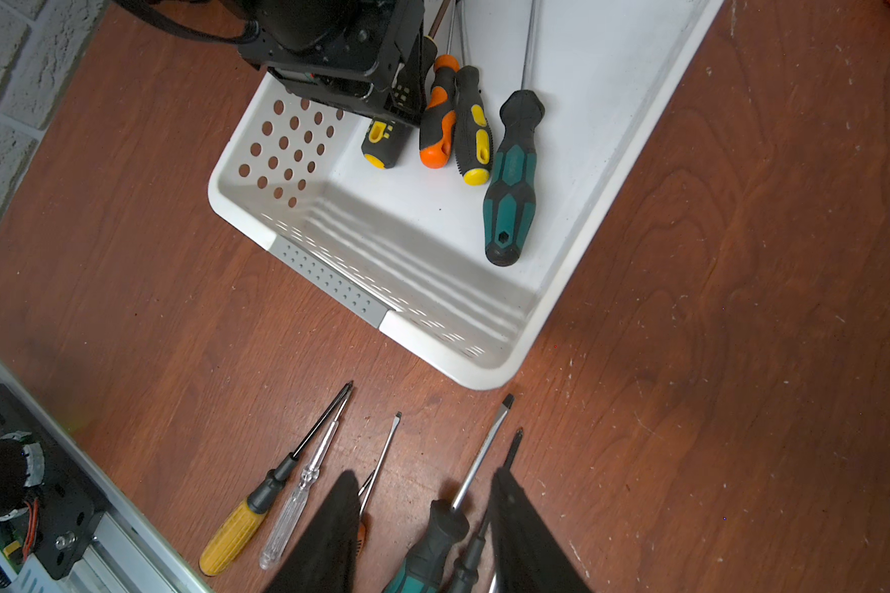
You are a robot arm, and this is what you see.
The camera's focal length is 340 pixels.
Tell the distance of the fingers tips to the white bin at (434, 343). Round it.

Distance from the fingertips to the white bin at (434, 343): 7 cm.

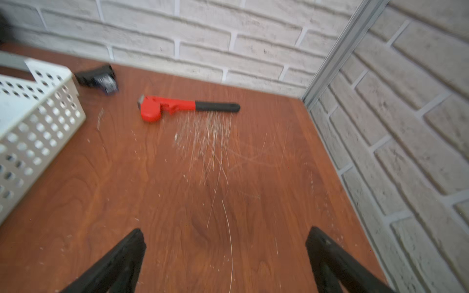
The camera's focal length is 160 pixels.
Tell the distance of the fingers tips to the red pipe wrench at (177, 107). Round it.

Distance from the fingertips to the red pipe wrench at (177, 107): 30 cm.

